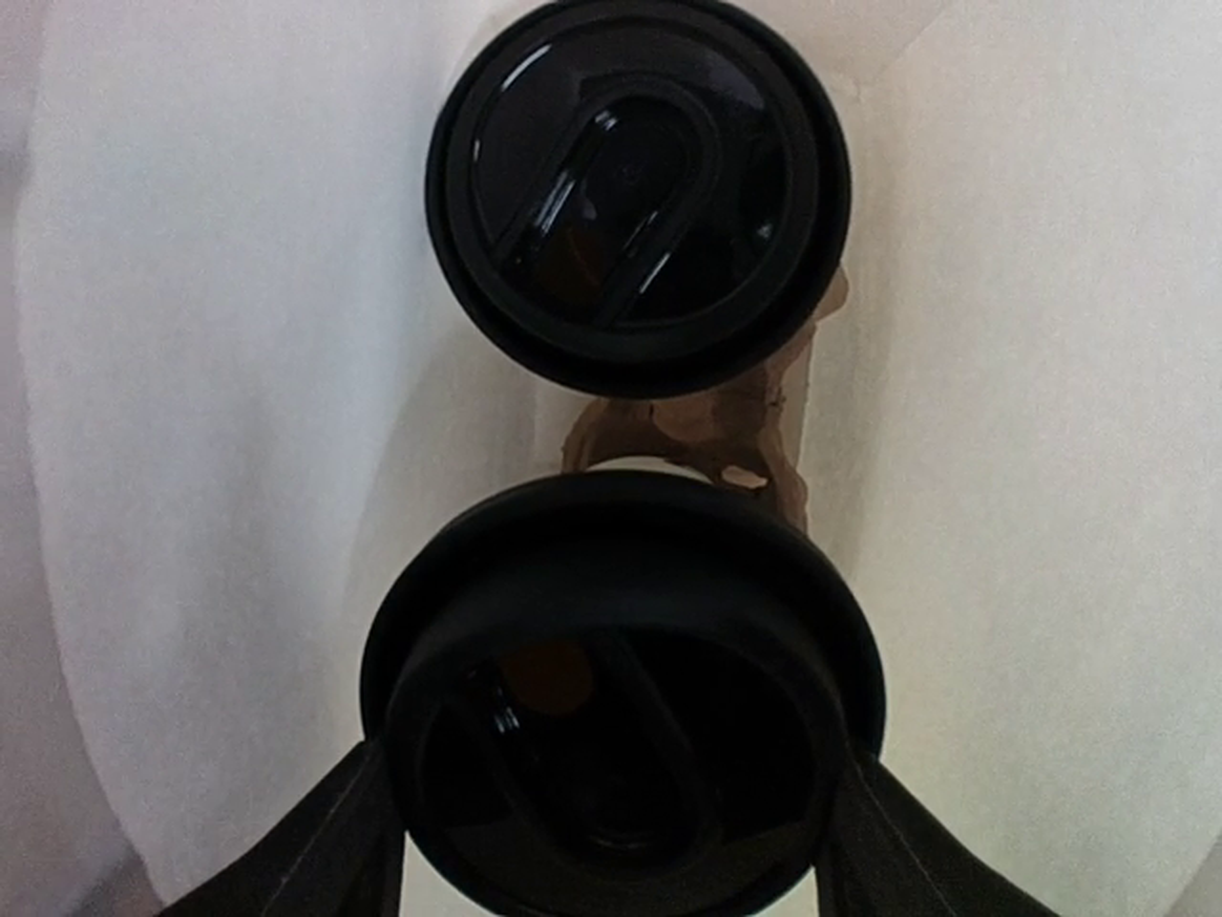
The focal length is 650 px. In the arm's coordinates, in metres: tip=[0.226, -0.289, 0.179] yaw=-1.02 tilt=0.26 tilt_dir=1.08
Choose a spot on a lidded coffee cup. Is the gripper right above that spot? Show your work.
Lidded coffee cup: pixel (623, 707)
Going straight down, the gripper lands at: (607, 779)
Gap right in the image ≈ 0.002 m
Gap up in the image ≈ 0.016 m
Image right, in the arm's axes = (cos(yaw), sin(yaw)) = (cos(-1.02), sin(-1.02)) = (0.523, -0.852)
Image up, in the arm's axes = (-sin(yaw), cos(yaw)) = (0.852, 0.523)
Move = gap right × image right + gap up × image up = 0.002 × (0.523, -0.852) + 0.016 × (0.852, 0.523) = (0.015, 0.007) m
Goal = tip + move = (0.226, -0.289) + (0.015, 0.007) = (0.241, -0.282) m
Distance to move = √(0.015² + 0.007²) = 0.017 m
Lined up (within 0.02 m)? 0.017 < 0.02, so yes
